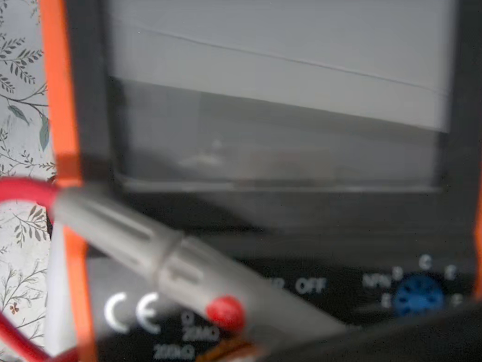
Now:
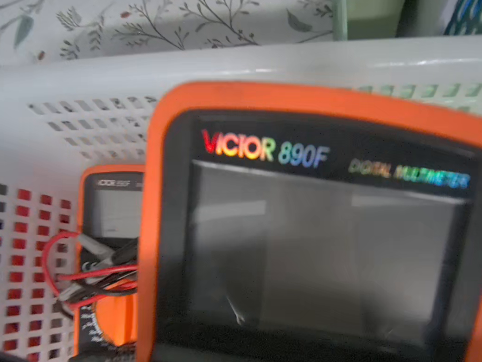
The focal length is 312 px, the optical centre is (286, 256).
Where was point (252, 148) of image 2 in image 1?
out of view
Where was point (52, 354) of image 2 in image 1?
hidden
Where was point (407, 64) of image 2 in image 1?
out of view
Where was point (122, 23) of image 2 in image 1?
out of view
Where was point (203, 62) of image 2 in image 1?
out of view
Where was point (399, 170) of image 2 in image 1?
out of view
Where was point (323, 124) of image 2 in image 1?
out of view
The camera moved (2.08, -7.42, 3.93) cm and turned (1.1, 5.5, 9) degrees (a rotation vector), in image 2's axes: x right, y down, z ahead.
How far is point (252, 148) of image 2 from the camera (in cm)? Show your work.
In image 1: out of view, so can't triangulate
Depth by eye ~ 6.7 cm
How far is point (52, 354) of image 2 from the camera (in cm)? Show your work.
In image 1: hidden, so can't triangulate
Depth by eye ~ 23.2 cm
